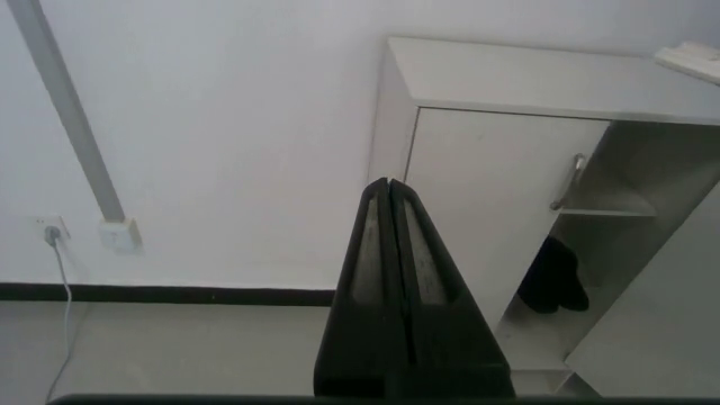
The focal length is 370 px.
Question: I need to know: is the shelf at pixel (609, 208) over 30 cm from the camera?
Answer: Yep.

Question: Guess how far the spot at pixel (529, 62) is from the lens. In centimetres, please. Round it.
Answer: Looks like 55 cm.

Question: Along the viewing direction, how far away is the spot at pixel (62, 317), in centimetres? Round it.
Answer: 96 cm from the camera.

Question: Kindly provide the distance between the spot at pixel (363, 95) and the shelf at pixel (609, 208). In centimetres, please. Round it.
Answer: Approximately 48 cm.

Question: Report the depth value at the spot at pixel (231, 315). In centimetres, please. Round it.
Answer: Estimated at 100 cm.

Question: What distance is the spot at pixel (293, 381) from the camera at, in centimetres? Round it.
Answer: Maybe 90 cm.

